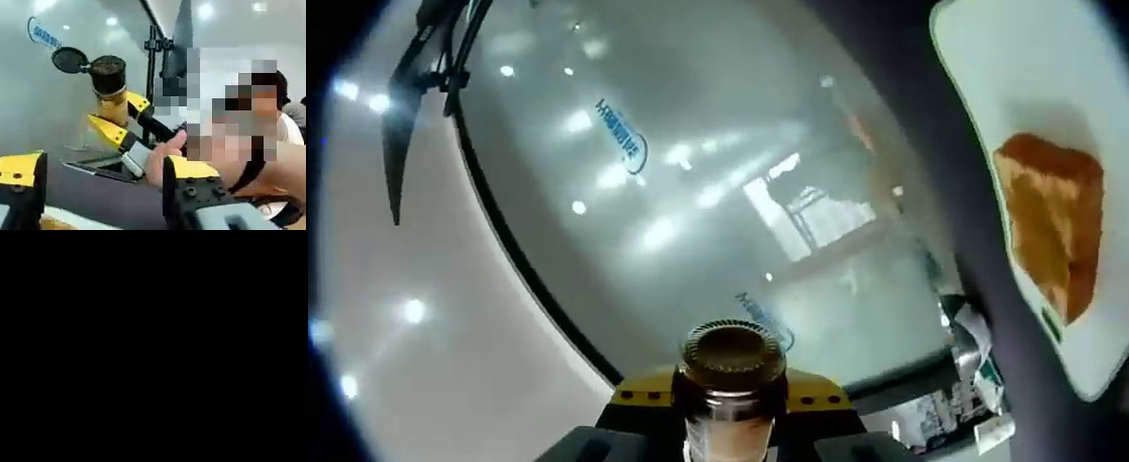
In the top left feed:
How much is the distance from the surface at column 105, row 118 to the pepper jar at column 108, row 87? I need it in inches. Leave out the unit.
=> 1.9
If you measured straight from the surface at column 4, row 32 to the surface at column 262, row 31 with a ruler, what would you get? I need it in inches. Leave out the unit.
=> 128.5
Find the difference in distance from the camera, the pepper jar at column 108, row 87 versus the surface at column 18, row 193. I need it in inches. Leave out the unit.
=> 5.9
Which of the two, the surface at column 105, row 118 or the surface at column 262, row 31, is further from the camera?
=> surface at column 262, row 31
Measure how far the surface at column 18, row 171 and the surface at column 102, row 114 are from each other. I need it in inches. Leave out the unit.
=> 6.8
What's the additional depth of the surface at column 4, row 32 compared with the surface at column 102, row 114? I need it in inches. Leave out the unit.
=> 12.4
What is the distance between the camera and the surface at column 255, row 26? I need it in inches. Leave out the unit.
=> 105.0
